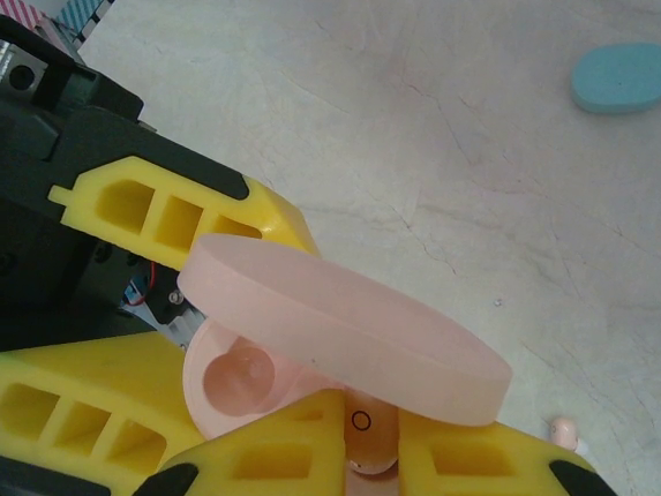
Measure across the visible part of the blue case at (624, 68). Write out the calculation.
Actual size ≈ 4.4 cm
Opposite edges: (624, 44), (624, 113)
Size in the image = 113 - 44 = 69 px
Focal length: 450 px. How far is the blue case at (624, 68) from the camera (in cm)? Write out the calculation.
Distance from the camera = focal length · actual size / size in the image = 450 · 4.4 / 69 = 28.7 cm
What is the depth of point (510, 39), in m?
0.340
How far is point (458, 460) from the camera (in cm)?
7.0
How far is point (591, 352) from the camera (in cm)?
30.4
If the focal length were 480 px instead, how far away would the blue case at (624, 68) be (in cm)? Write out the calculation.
Distance from the camera = focal length · actual size / size in the image = 480 · 4.4 / 69 = 30.6 cm
